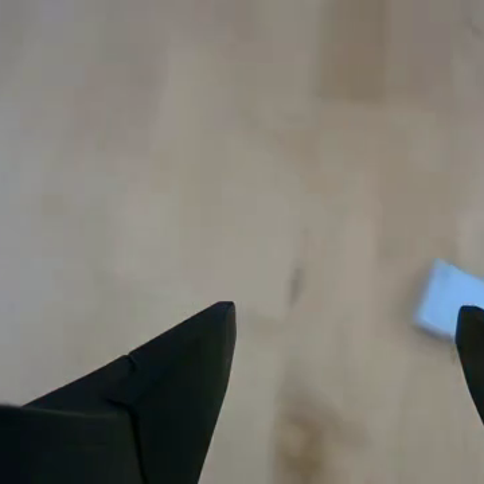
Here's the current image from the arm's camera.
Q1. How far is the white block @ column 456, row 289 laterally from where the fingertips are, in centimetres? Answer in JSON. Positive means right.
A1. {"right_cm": 6.9}

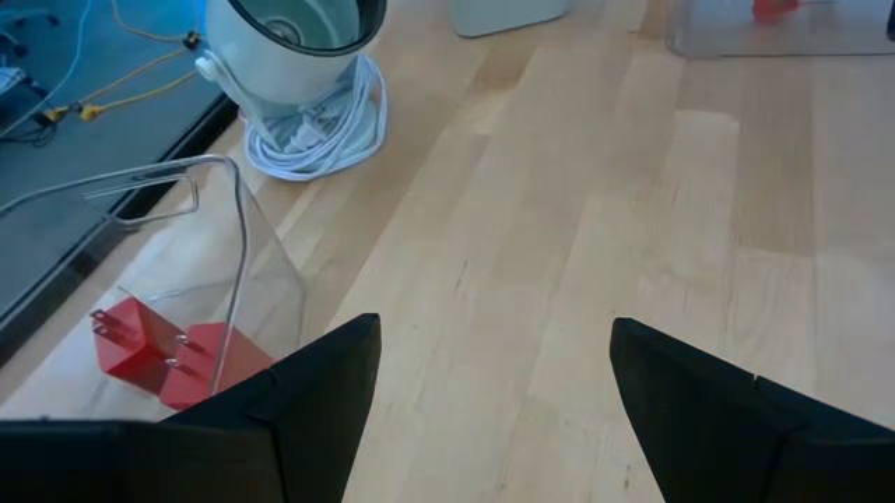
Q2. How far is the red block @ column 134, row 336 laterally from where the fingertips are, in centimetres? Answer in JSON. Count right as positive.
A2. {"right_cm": -19.4}

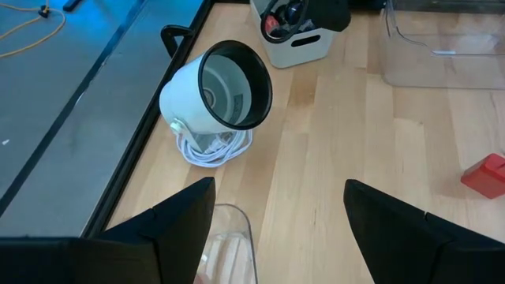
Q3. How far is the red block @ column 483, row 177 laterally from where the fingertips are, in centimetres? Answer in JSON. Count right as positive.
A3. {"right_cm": 30.1}

